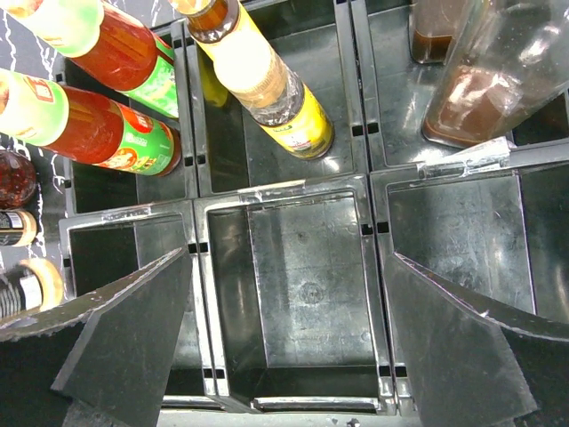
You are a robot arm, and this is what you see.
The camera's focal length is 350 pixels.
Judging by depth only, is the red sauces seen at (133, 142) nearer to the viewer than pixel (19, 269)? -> No.
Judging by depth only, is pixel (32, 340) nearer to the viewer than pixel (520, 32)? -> Yes.
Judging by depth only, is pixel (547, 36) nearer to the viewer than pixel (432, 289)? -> No.
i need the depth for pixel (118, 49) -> 0.226 meters.
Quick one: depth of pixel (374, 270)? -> 0.215 meters.
